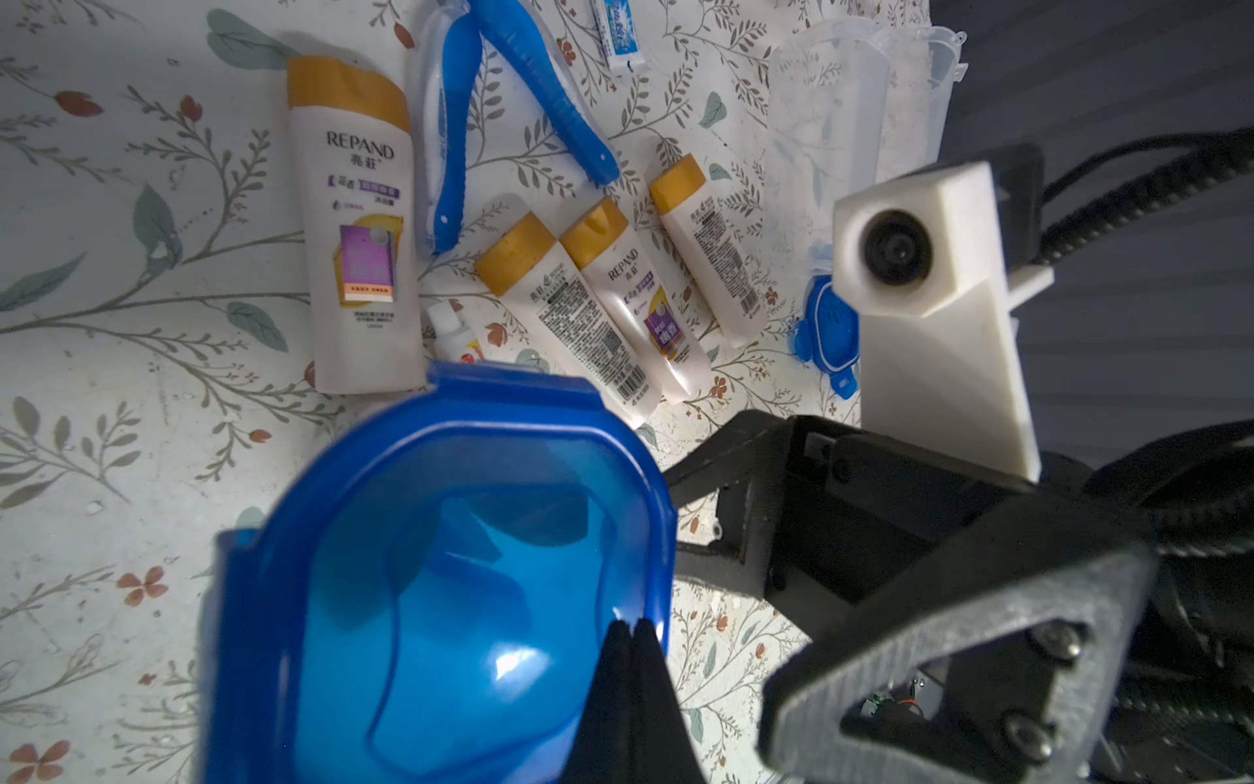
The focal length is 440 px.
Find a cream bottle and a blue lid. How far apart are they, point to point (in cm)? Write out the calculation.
Cream bottle: pixel (690, 213), depth ≈ 26.9 cm
Blue lid: pixel (825, 349), depth ≈ 38.9 cm
Offset across the image ≈ 15.3 cm
Depth offset = 38.9 - 26.9 = 12.0 cm
Distance = √(offset across the image² + depth offset²) = √(15.3² + 12.0²) = 19.4 cm
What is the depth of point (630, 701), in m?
0.07
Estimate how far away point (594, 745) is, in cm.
6.3
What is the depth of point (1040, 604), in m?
0.07
